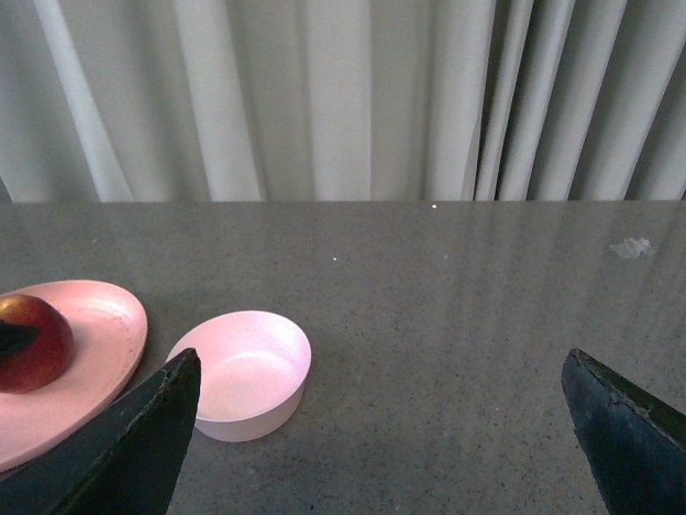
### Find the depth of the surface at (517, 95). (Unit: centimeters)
62.5 cm

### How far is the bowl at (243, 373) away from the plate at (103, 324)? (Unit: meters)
0.178 m

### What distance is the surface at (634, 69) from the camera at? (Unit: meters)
0.598 m

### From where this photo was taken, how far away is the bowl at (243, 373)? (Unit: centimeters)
40.4 cm

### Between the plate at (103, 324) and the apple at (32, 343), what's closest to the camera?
the apple

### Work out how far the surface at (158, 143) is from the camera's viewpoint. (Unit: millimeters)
702 mm

